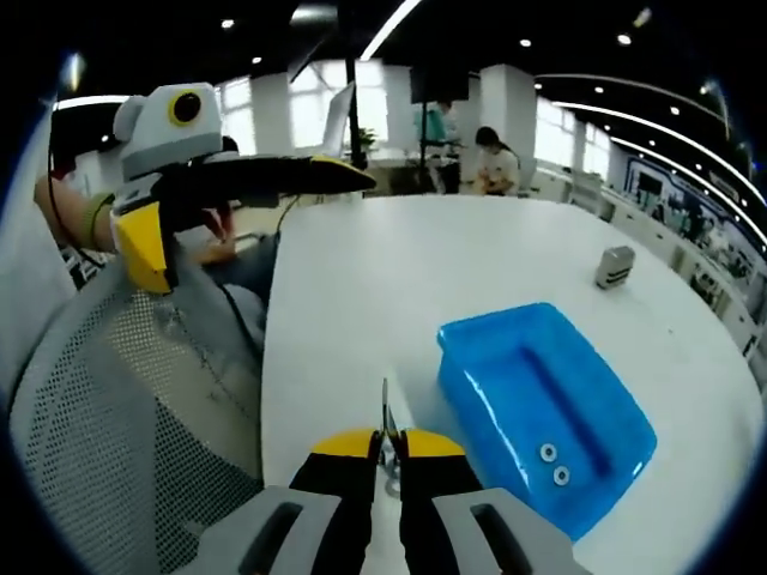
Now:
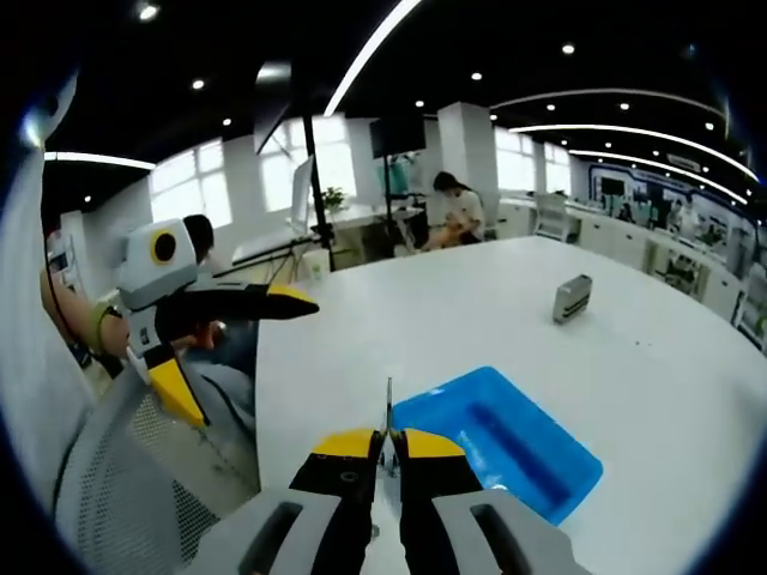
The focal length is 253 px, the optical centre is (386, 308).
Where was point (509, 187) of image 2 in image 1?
[546, 158]
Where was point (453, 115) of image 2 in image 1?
[497, 76]
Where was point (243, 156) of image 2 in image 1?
[272, 94]
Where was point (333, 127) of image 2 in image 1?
[370, 72]
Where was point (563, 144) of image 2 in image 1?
[606, 129]
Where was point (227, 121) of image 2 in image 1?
[256, 59]
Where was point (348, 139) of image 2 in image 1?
[384, 85]
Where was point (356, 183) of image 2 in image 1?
[389, 129]
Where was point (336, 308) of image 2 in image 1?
[367, 232]
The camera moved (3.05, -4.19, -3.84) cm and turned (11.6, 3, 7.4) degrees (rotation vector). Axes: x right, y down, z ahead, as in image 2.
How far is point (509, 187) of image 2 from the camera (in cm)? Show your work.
In image 1: (546, 158)
Lens distortion: too large to triangulate
Estimated depth: about 450.5 cm
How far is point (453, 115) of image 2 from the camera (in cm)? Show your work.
In image 1: (497, 76)
Lens distortion: too large to triangulate
Estimated depth: about 311.0 cm
